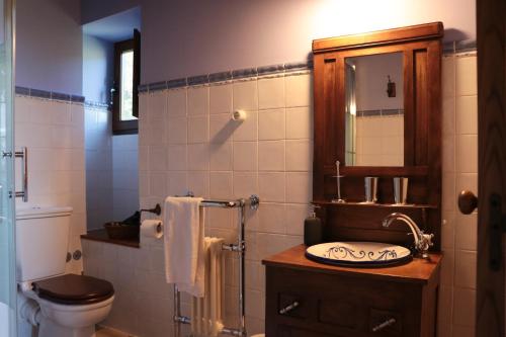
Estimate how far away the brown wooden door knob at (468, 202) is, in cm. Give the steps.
Endpoints: (467, 190), (467, 214)
Real span ≈ 5.6 cm
Span in pixels = 214 - 190 = 24 px
Focal length ≈ 430 px
Depth = focal length * real span / span in pixels = 430 * 5.6 / 24 = 100.3 cm
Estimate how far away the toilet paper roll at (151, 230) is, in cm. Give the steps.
Endpoints: (140, 229), (162, 229)
Real span ≈ 11.1 cm
Span in pixels = 162 - 140 = 22 px
Depth = focal length * real span / span in pixels = 430 * 11.1 / 22 = 217.0 cm
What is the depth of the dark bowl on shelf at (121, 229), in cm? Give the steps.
Endpoints: (104, 228), (139, 231)
Real span ≈ 22.0 cm
Span in pixels = sqrt((139 - 104)^2 + (231 - 228)^2) = 35 px
Depth = focal length * real span / span in pixels = 430 * 22.0 / 35 = 270.3 cm
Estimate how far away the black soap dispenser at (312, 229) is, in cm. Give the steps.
Endpoints: (313, 206), (312, 245)
Real span ≈ 16.3 cm
Span in pixels = sqrt((313 - 312)^2 + (245 - 206)^2) = 39 px
Depth = focal length * real span / span in pixels = 430 * 16.3 / 39 = 179.7 cm
